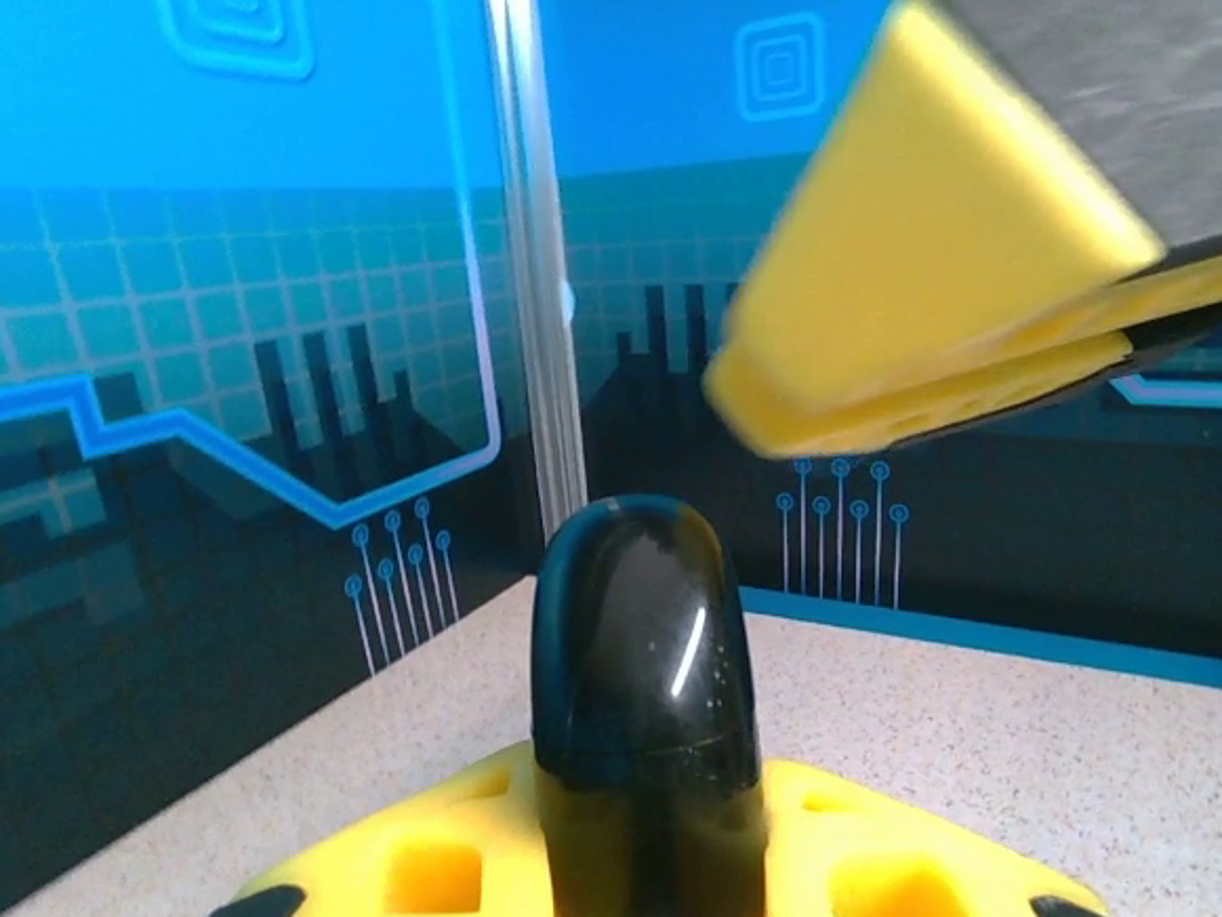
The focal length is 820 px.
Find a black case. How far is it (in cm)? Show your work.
Position in the image: (638, 695)
Endpoints: (535, 754), (755, 731)
Apparent size = √((755 − 535)² + (754 − 731)²) = 221 px
Actual size ≈ 1.9 cm
Distance from the camera = focal length × actual size ÷ apparent size = 820 × 1.9 ÷ 221 = 7.0 cm
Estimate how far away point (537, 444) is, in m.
0.884
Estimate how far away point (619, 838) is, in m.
0.066
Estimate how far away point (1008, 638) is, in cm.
70.5
